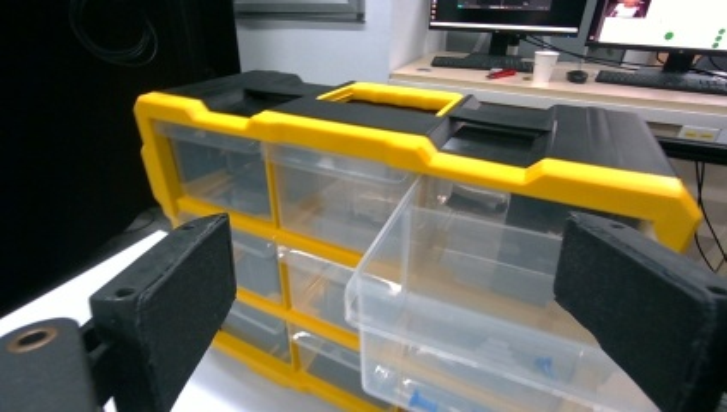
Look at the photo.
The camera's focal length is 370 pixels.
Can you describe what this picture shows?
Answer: A black and yellow organizer with clear drawers, one of them pulled open, sits on a white surface between dark gripper fingers, with a desk and computer monitors behind it.
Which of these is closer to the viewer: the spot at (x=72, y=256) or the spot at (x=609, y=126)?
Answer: spot at (x=609, y=126)
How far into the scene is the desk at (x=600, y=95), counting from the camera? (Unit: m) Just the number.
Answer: 1.147
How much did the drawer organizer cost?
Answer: Can't tell from the photo.
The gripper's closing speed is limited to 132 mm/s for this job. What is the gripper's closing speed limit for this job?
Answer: 132 mm/s
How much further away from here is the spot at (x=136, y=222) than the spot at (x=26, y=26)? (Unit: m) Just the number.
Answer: 0.475
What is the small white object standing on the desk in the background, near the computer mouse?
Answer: A cup.
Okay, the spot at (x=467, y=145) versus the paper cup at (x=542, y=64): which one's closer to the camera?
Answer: spot at (x=467, y=145)
